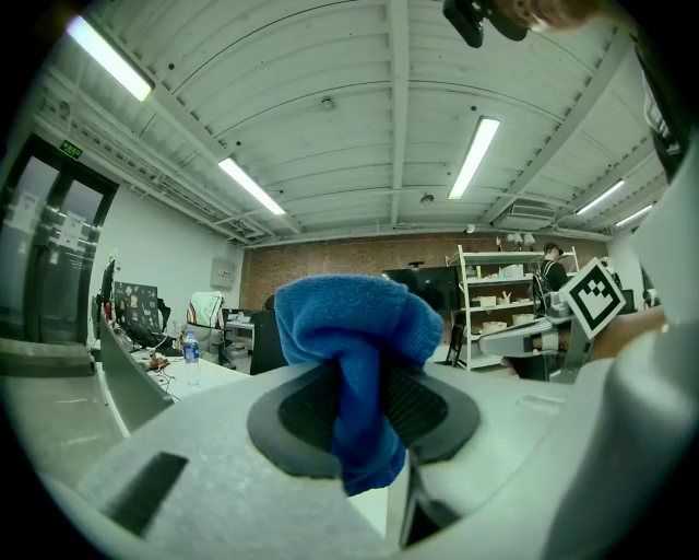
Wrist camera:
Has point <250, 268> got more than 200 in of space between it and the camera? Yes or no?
no

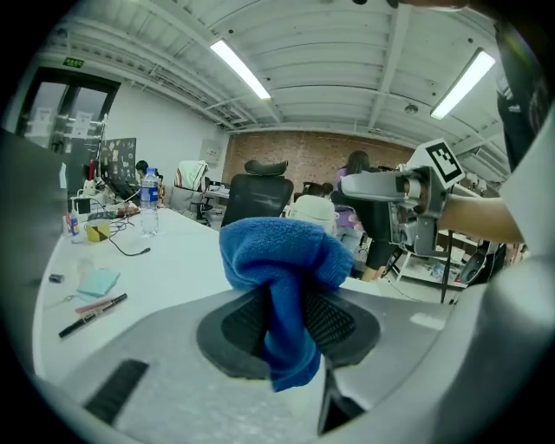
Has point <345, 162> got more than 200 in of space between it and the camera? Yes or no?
no

